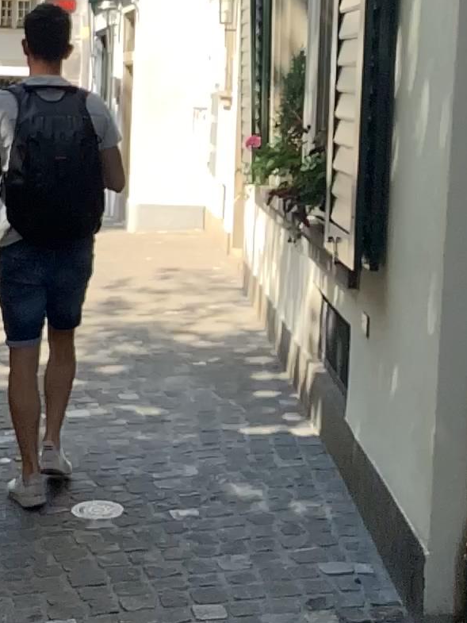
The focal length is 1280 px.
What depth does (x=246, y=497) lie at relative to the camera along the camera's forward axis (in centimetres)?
472

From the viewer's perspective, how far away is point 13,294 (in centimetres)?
455

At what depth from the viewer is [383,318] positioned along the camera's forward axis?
415 centimetres

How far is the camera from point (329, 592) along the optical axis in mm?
3887

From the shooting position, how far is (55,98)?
14.3ft
